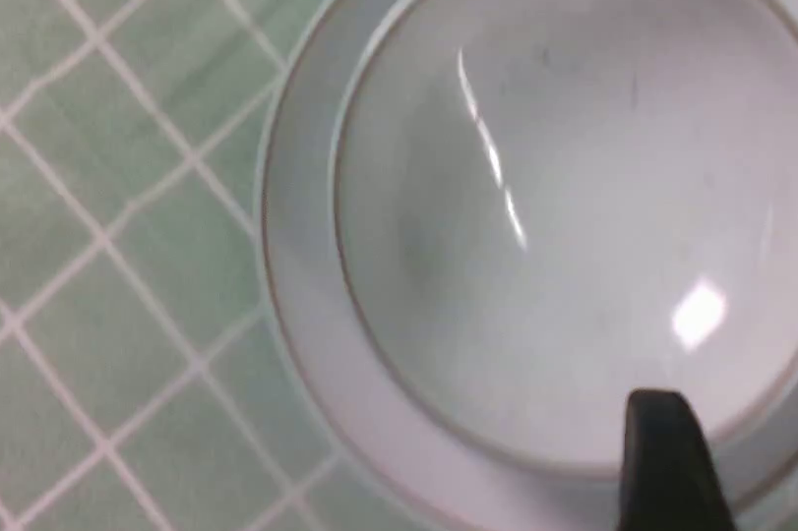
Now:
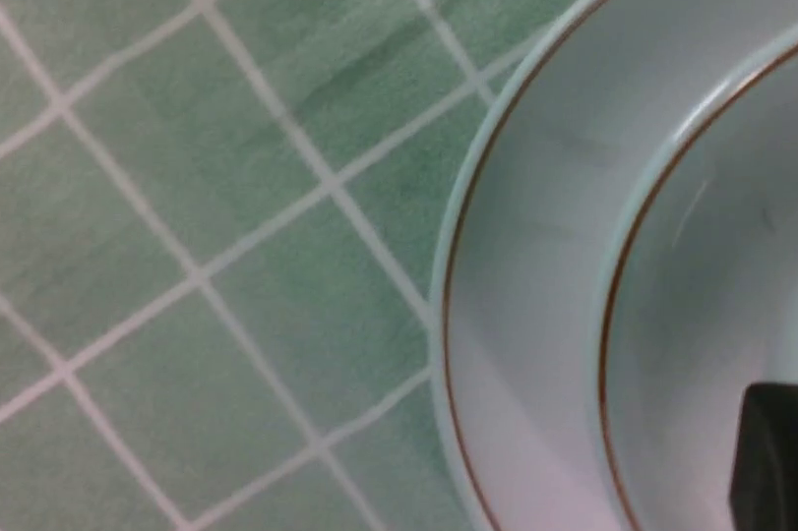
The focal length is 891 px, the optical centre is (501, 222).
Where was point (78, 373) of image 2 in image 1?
[23, 324]
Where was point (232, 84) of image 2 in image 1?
[119, 92]
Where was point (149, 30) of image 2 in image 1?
[60, 61]
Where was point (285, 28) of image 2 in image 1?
[153, 48]
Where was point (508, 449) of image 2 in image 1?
[325, 340]
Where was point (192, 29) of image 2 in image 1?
[90, 57]
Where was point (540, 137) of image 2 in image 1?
[323, 98]
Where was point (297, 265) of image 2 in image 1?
[173, 223]
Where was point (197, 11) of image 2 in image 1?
[93, 43]
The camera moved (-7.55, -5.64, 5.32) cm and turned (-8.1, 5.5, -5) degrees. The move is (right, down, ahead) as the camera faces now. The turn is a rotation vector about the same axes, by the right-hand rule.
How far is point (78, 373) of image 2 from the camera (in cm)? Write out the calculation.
Match in image 1: (23, 324)
Lens distortion: small
Corrected for the turn = (23, 324) rotated by (8.1, -5.5, 5) degrees = (-94, 152)
Parallax in y = 152 - 373 = -221 px
Pixels from centre = 152 - 222 = -70 px
Depth = (focal length * move down - pixels from centre * move ahead) / parallax = (891 * (-5.64) - (-70) * 5.32) / (-221) = (-5025.24 - (-372.4)) / (-221) = -4652.84 / (-221) = 21.1 cm
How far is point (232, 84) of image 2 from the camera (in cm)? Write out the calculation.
Match in image 1: (119, 92)
Lens distortion: small
Corrected for the turn = (119, 92) rotated by (8.1, -5.5, 5) degrees = (17, -90)
Parallax in x = 17 - 232 = -215 px
Pixels from centre = 17 - 501 = -484 px
Depth = (focal length * move right - pixels from centre * move ahead) / parallax = (891 * (-7.55) - (-484) * 5.32) / (-215) = (-6727.05 - (-2574.88)) / (-215) = -4152.17 / (-215) = 19.3 cm
